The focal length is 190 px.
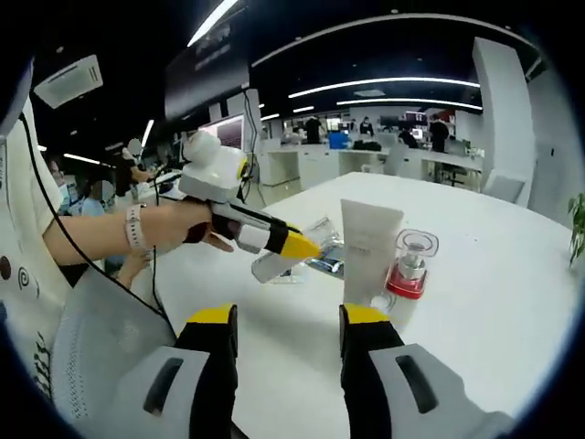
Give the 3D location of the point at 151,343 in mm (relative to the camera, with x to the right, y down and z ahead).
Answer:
(-217, 194, 198)

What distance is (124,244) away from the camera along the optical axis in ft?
0.564

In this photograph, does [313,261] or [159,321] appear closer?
[159,321]

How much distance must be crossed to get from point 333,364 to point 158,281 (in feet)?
1.378

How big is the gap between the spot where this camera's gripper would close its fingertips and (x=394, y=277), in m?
0.088

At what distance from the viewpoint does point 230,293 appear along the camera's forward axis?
1.111ft

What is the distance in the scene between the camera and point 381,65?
8.863 feet

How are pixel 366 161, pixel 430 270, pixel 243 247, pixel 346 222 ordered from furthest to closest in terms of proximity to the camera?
pixel 366 161 > pixel 430 270 > pixel 243 247 > pixel 346 222

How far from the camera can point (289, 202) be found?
76.2 cm

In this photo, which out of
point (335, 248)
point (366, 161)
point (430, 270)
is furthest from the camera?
point (366, 161)

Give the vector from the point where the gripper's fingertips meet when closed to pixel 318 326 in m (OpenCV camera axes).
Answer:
(0.032, 0.103, 0.125)

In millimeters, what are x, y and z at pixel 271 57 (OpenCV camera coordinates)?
(-351, -3107, 2708)

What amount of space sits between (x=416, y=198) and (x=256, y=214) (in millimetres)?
687

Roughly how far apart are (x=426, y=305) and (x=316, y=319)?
18.6cm

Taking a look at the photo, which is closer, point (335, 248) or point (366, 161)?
point (335, 248)

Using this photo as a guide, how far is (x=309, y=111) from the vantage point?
4.791 metres

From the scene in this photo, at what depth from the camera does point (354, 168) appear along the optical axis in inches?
108.95

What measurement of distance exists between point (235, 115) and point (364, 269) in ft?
2.363

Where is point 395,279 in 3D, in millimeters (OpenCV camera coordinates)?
(96, 54, 151)

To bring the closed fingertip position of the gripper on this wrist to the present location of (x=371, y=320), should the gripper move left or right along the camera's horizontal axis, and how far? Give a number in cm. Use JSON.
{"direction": "right", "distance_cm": 3.0}

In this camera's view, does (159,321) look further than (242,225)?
Yes

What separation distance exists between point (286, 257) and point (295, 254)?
0.058 ft

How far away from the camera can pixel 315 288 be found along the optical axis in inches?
12.96

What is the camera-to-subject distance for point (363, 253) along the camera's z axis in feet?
0.573

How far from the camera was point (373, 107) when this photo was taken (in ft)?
14.086

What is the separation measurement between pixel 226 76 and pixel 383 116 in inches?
204.63

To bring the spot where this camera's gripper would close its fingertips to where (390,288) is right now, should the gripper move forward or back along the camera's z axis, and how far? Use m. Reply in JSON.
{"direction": "forward", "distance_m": 0.023}
